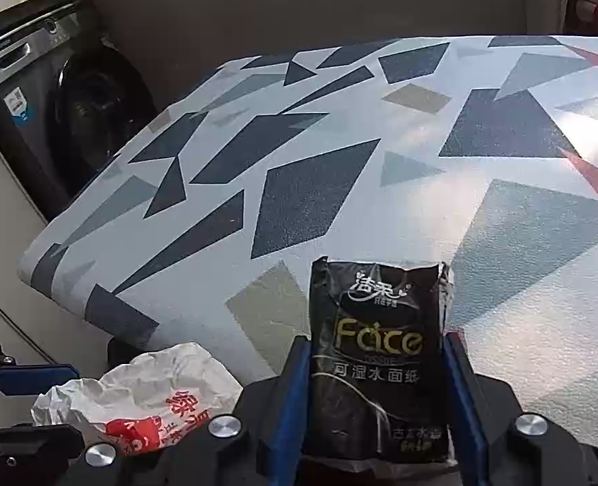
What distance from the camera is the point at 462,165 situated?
30.8 centimetres

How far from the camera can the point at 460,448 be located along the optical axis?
0.08m

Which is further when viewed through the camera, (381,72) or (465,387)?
(381,72)

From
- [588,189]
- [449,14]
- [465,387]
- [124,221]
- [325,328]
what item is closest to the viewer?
[465,387]

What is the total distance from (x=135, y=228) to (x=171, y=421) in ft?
0.93

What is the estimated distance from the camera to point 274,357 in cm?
23.9

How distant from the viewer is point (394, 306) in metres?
0.12

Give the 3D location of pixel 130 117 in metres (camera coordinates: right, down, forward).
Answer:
(-0.534, -0.378, 1.187)

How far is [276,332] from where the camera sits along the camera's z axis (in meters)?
0.25

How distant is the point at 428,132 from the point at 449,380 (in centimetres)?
30.7

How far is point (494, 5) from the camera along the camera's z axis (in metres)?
1.07

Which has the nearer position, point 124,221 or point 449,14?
point 124,221

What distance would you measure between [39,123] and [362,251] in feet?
2.98

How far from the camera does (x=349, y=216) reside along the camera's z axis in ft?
1.02

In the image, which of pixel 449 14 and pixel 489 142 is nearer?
pixel 489 142

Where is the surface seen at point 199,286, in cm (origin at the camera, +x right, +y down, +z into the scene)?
(-7.6, 3.2, 31.2)

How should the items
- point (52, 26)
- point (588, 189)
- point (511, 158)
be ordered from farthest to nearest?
point (52, 26) → point (511, 158) → point (588, 189)

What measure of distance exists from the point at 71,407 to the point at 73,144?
0.91 m

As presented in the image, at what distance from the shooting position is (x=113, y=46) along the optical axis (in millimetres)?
1181

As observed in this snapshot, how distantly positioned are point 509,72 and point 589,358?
373 millimetres

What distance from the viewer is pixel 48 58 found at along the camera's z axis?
0.85 meters

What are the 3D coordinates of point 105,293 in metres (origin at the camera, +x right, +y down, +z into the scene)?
(-0.180, 0.045, 0.357)

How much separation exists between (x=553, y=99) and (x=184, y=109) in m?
0.56
